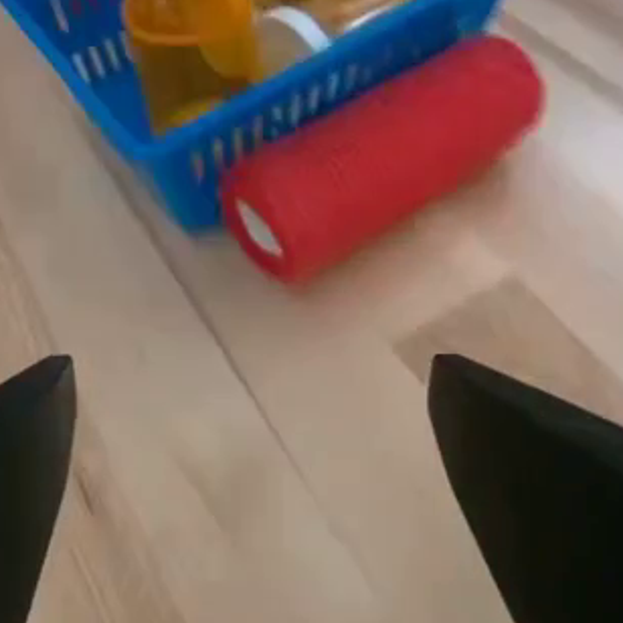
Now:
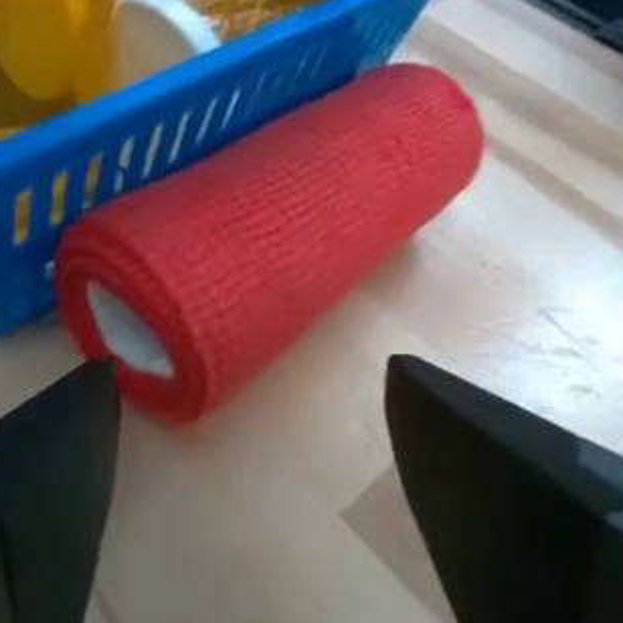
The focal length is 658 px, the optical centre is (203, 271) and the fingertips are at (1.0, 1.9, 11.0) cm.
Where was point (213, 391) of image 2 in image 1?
[308, 267]
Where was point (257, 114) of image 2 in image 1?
[359, 85]
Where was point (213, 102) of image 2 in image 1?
[315, 86]
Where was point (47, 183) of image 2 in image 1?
[208, 147]
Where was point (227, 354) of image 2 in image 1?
[320, 245]
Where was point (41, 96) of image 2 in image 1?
[225, 75]
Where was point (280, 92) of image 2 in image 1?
[376, 67]
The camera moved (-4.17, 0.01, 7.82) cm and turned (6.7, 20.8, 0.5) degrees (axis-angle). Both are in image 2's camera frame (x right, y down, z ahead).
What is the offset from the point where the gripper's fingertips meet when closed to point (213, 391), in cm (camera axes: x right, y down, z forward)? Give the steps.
In image 1: (308, 267)
Lens distortion: small
Corrected for the turn = (308, 267) rotated by (-6.7, -20.8, -0.5) degrees = (66, 346)
Shift in x = 66 - 213 = -147 px
Pixels from centre = 66 - 203 = -137 px
Depth = (focal length * move right - pixels from centre * move ahead) / shift = (658 * (-4.17) - (-137) * 7.82) / (-147) = (-2743.86 - (-1071.34)) / (-147) = -1672.52 / (-147) = 11.4 cm
Right of the camera = (x - centre x) * depth / focal length = (213 - 203) * 11.4 / 658 = 0.2 cm
Down from the camera = (y - centre y) * depth / focal length = (391 - 271) * 11.4 / 658 = 2.1 cm
From the fingertips = (right, down, depth) - fingertips = (0.2, 2.1, 11.4) - (1.0, 1.9, 11.0) = (-0.8, 0.2, 0.4) cm
Would the fingertips close on that exact spot? yes
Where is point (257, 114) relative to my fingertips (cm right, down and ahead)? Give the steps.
In image 1: (359, 85)
Lens distortion: small
Corrected for the turn = (359, 85) rotated by (-6.7, -20.8, -0.5) degrees = (114, 169)
Shift in x = 114 - 257 = -143 px
Pixels from centre = 114 - 203 = -89 px
Depth = (focal length * move right - pixels from centre * move ahead) / shift = (658 * (-4.17) - (-89) * 7.82) / (-143) = (-2743.86 - (-695.98)) / (-143) = -2047.88 / (-143) = 14.3 cm
Right of the camera = (x - centre x) * depth / focal length = (257 - 203) * 14.3 / 658 = 1.2 cm
Down from the camera = (y - centre y) * depth / focal length = (114 - 271) * 14.3 / 658 = -3.4 cm
From the fingertips = (right, down, depth) - fingertips = (1.2, -3.4, 14.3) - (1.0, 1.9, 11.0) = (0.2, -5.3, 3.3) cm
Would the fingertips close on that exact spot? no
